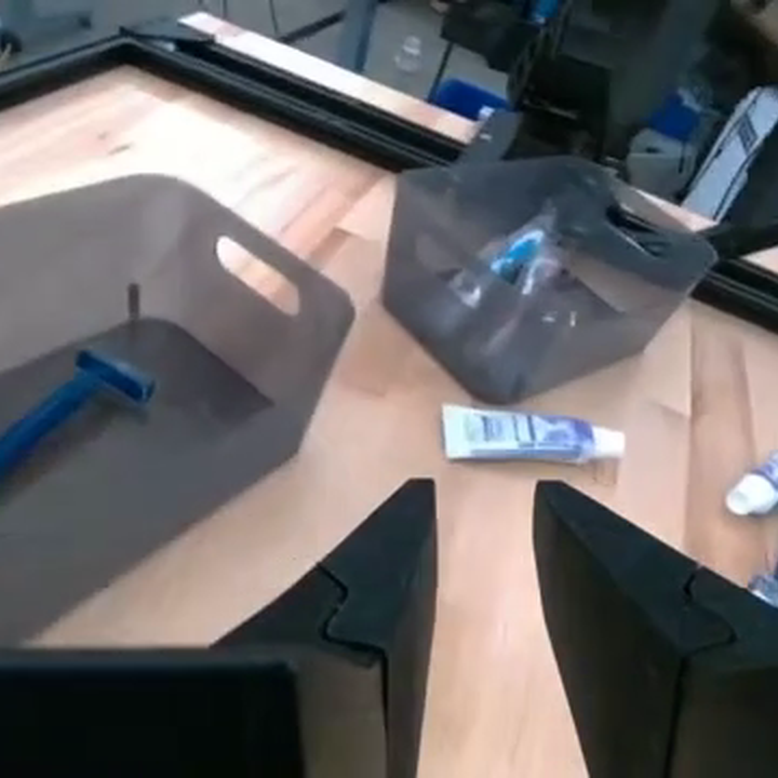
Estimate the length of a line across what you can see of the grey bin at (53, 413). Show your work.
Physical size ≈ 16.2 cm
Endpoints: (6, 208), (95, 591)
Size in the image = √((95 − 6)² + (591 − 208)²) = 393 px
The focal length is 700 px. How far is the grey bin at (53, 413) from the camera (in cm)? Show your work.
Depth = focal length × physical size / size in the image = 700 × 16.2 / 393 = 28.9 cm
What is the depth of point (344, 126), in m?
0.600
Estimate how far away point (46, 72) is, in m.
0.525
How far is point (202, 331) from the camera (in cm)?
37.5
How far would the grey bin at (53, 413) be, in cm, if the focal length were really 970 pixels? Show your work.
Depth = focal length × physical size / size in the image = 970 × 16.2 / 393 = 40.0 cm
